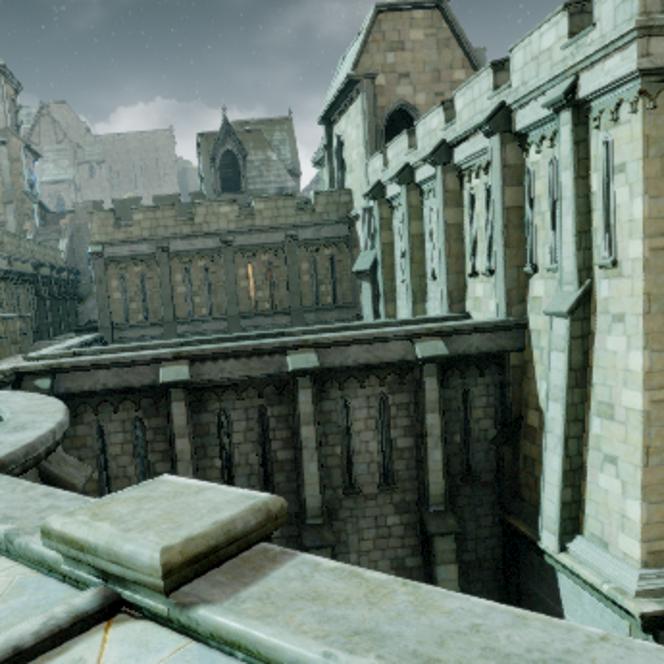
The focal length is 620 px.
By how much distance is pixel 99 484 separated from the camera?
14993 millimetres

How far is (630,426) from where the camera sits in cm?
1329

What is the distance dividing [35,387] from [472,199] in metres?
13.7

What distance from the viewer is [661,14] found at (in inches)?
493

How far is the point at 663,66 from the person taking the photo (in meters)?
12.6

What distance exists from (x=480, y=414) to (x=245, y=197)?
3498 cm

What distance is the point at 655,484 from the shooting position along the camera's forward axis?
42.8 ft

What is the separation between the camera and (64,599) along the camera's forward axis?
9.50 feet

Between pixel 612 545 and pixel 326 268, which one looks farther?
pixel 326 268

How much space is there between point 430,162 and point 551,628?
19360 millimetres

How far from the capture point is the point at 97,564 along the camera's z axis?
2.75 m

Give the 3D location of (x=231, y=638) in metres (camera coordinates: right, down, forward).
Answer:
(-0.41, 1.25, 2.40)

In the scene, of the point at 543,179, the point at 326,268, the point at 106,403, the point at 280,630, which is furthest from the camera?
the point at 326,268

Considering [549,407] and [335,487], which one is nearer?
[549,407]

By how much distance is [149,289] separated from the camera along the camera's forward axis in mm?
29906

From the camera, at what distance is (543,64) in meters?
15.3

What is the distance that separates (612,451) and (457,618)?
1252cm

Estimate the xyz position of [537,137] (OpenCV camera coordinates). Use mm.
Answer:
(4680, -4533, 16026)

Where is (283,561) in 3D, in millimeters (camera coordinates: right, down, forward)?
(-245, 1129, 2964)

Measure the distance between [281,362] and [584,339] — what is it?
6.76m

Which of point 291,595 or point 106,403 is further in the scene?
point 106,403

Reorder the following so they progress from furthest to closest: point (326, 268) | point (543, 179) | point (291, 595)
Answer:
point (326, 268), point (543, 179), point (291, 595)

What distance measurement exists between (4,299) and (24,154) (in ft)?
85.4
